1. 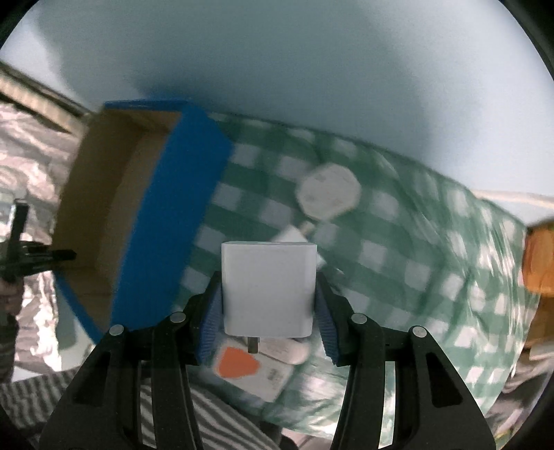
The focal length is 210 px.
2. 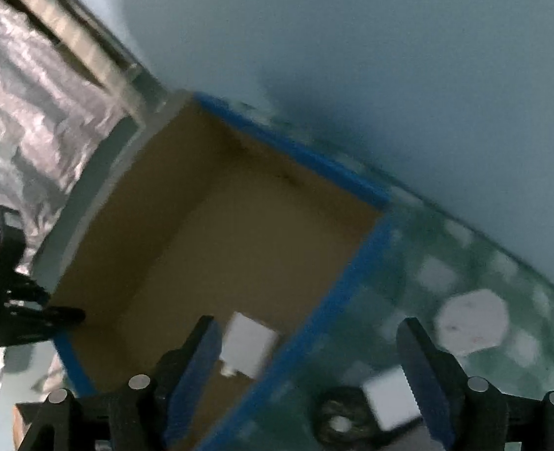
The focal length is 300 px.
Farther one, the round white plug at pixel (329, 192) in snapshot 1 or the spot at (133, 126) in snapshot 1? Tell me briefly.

Probably the spot at (133, 126) in snapshot 1.

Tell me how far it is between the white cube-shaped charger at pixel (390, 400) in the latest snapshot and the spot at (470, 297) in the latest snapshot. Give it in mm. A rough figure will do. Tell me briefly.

Looks like 116 mm.

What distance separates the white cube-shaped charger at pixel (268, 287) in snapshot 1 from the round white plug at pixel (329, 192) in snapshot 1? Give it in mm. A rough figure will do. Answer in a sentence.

It's about 155 mm.

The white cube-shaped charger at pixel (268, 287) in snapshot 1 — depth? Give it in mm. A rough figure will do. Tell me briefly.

Around 102 mm.

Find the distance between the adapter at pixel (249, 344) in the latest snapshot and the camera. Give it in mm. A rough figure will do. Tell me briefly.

Around 265 mm.

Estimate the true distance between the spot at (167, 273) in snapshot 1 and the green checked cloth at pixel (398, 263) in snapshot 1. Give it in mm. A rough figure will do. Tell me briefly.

Around 279 mm, point to point.

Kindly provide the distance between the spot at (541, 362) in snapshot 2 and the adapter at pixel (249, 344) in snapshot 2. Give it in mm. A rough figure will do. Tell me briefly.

~295 mm

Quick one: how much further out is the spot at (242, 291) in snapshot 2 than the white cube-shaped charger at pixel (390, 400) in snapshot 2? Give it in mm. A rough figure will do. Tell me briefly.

Approximately 103 mm.

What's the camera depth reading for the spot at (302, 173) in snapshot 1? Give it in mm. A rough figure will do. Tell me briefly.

Estimated at 258 mm.

